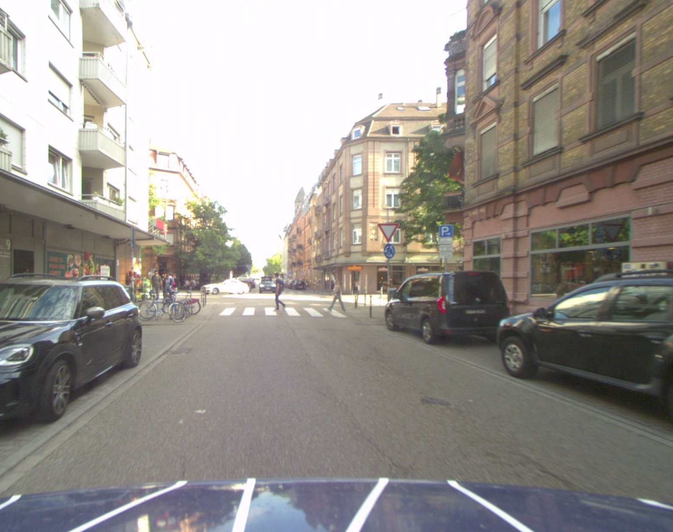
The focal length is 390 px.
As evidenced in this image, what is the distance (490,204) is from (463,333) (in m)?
8.17

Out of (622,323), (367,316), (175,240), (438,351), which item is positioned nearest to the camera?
(622,323)

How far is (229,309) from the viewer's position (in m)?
19.4

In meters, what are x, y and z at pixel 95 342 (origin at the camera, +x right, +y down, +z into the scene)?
(-3.30, 1.04, 4.72)

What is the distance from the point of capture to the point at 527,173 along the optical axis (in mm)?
14939

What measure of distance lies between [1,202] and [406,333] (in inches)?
452

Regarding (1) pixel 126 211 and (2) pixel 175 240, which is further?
(2) pixel 175 240

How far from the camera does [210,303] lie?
76.2 ft

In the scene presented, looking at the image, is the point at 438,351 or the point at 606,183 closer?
the point at 438,351

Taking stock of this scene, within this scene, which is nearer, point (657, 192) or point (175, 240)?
point (657, 192)

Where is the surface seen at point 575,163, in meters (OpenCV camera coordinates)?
(6.46, -2.84, 13.01)

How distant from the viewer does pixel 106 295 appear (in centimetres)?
552

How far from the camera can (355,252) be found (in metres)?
41.1

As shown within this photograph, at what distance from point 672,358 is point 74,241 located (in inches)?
642

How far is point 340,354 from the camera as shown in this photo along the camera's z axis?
9.06 metres

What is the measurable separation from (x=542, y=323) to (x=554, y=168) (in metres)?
8.78

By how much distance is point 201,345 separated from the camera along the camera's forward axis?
31.0 feet

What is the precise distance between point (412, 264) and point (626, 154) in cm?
2889

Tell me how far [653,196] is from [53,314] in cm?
1297

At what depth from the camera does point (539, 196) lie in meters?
14.3

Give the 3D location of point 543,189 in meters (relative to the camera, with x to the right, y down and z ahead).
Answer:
(6.09, -2.31, 13.95)

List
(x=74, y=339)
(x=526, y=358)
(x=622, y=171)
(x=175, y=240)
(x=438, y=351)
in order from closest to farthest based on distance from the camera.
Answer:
(x=74, y=339) < (x=526, y=358) < (x=438, y=351) < (x=622, y=171) < (x=175, y=240)

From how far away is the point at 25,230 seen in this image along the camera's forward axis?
10.6m
